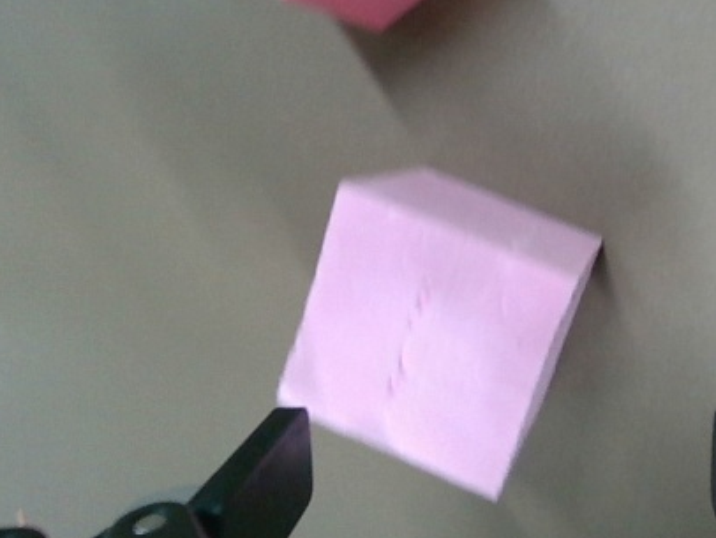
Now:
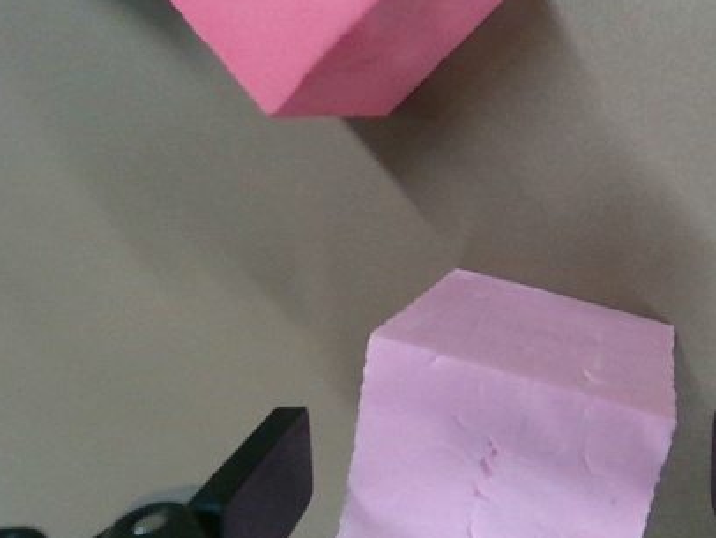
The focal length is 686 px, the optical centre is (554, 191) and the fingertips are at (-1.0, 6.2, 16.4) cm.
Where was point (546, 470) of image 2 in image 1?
[468, 311]
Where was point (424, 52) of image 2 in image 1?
out of view
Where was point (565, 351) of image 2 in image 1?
[500, 226]
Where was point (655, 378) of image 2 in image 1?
[572, 255]
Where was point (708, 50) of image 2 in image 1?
[659, 5]
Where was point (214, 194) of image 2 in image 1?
[223, 82]
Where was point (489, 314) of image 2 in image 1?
[443, 197]
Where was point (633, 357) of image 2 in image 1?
[559, 241]
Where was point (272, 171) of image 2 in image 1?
[276, 67]
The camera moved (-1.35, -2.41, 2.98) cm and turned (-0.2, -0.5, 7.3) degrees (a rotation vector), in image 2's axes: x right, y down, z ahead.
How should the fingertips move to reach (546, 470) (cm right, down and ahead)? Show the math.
Same point in image 1: (468, 311)
Lens distortion: small
Without the rotation = (468, 311) rotated by (0.2, 0.5, -7.3) degrees = (490, 318)
Parallax in y = 318 - 470 = -152 px
Pixels from centre = 318 - 191 = 127 px
Depth = (focal length · move down - pixels from centre · move ahead) / parallax = (686 · (-2.41) - 127 · 2.98) / (-152) = (-1653.26 - 378.46) / (-152) = -2031.72 / (-152) = 13.4 cm
Right of the camera = (x - centre x) · depth / focal length = (546 - 554) · 13.4 / 686 = -0.2 cm
Down from the camera = (y - centre y) · depth / focal length = (470 - 191) · 13.4 / 686 = 5.4 cm
From the fingertips = (right, down, depth) - fingertips = (-0.2, 5.4, 13.4) - (-1.0, 6.2, 16.4) = (0.8, -0.8, -3.0) cm
Is that point where the fingertips would close? maybe
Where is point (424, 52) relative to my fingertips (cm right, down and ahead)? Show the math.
Same point in image 1: out of view, so can't triangulate
Estimated depth ≈ 16.9 cm
Right of the camera = (x - centre x) · depth / focal length = (424 - 554) · 16.9 / 686 = -3.2 cm
Down from the camera = (y - centre y) · depth / focal length = (52 - 191) · 16.9 / 686 = -3.4 cm
From the fingertips = (right, down, depth) - fingertips = (-3.2, -3.4, 16.9) - (-1.0, 6.2, 16.4) = (-2.2, -9.6, 0.5) cm
Is that point where the fingertips would close? no
